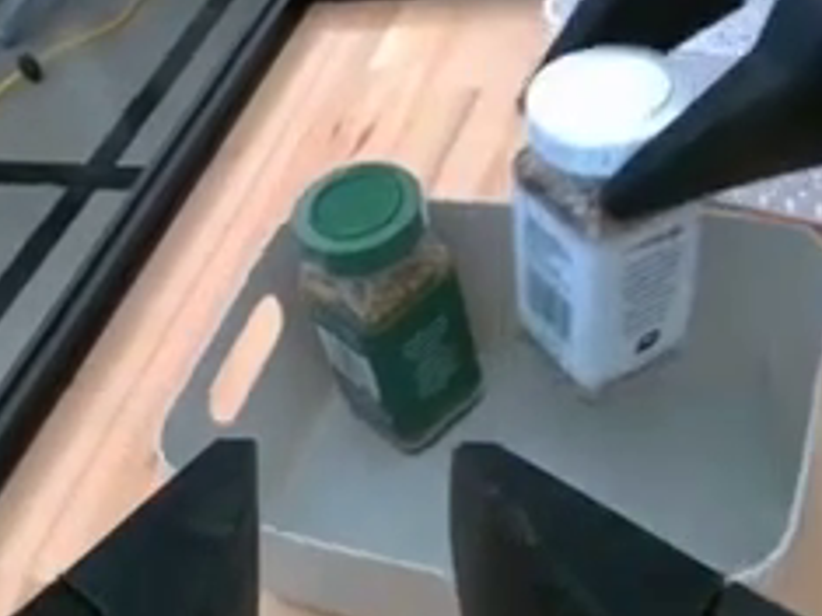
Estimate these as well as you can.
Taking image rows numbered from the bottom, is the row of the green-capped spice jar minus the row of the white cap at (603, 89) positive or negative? negative
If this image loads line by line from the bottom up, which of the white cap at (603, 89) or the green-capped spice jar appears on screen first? the green-capped spice jar
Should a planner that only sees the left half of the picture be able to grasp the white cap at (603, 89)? no
